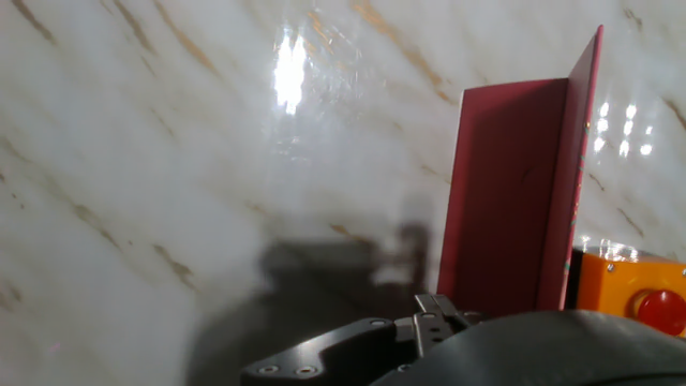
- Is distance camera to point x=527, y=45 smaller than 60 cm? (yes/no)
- Yes
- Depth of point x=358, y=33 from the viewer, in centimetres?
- It's 40.9 cm away.
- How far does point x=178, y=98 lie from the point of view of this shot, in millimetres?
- About 398 mm.
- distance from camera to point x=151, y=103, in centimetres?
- About 39.7 cm.
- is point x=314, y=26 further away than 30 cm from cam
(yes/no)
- Yes
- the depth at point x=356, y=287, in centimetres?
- The depth is 43.0 cm.
